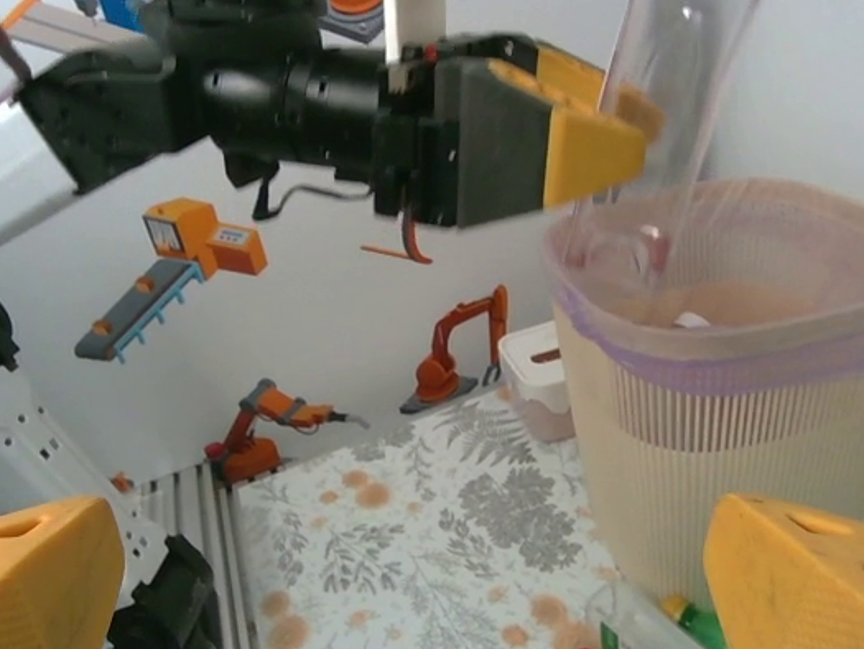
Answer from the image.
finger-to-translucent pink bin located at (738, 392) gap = 38.6cm.
